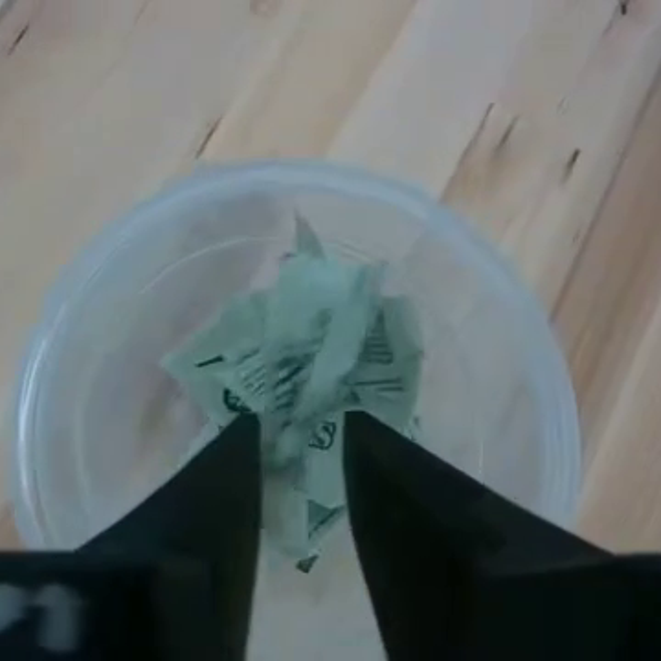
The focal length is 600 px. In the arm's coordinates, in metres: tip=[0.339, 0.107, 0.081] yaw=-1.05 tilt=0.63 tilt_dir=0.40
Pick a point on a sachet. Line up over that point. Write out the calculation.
Sachet: pixel (303, 358)
Where the gripper would land: (299, 447)
Gap right in the picture ≈ 0.001 m
Gap up in the picture ≈ 0.017 m
Picture right, in the arm's axes = (cos(yaw), sin(yaw)) = (cos(-1.05), sin(-1.05)) = (0.498, -0.867)
Picture up, in the arm's axes = (-sin(yaw), cos(yaw)) = (0.867, 0.498)
Move = gap right · picture right + gap up · picture up = 0.001 · (0.498, -0.867) + 0.017 · (0.867, 0.498) = (0.015, 0.008) m
Goal = tip + move = (0.339, 0.107) + (0.015, 0.008) = (0.354, 0.115) m
Length of the move = √(0.015² + 0.008²) = 0.017 m
Lined up before the move (within 0.02 m)? 0.017 < 0.02, so yes
